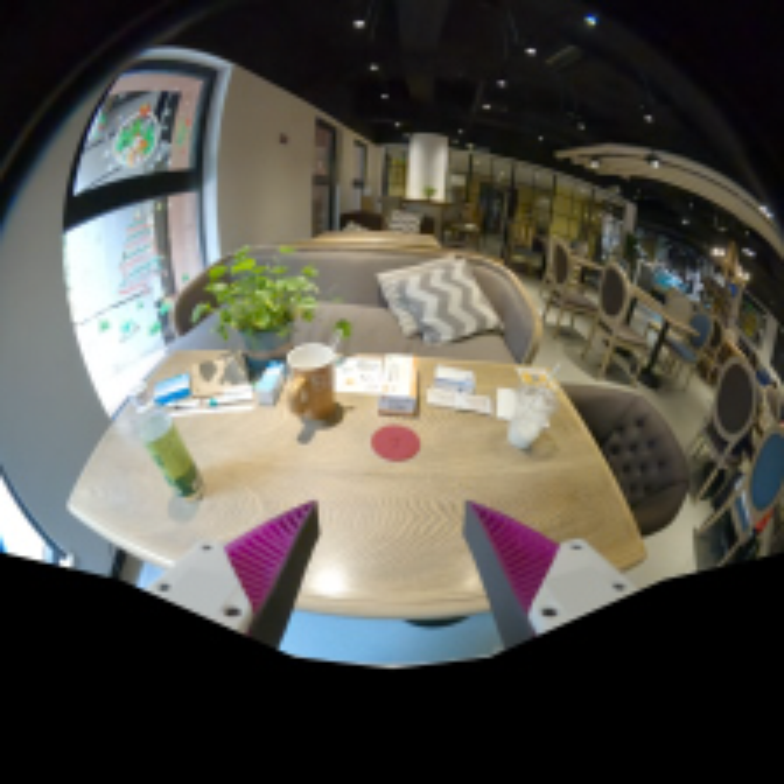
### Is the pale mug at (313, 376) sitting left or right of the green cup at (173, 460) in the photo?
right

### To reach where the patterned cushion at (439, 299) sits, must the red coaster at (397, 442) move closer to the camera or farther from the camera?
farther

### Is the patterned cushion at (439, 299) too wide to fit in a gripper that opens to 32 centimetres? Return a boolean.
True

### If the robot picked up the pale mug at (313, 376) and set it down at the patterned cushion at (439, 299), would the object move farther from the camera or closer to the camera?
farther

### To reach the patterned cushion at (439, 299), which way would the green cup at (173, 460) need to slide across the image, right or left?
right

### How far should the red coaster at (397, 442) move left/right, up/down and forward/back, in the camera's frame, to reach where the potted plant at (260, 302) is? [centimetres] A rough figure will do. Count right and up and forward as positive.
(-30, +29, +4)

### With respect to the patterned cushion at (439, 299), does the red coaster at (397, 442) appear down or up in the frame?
down

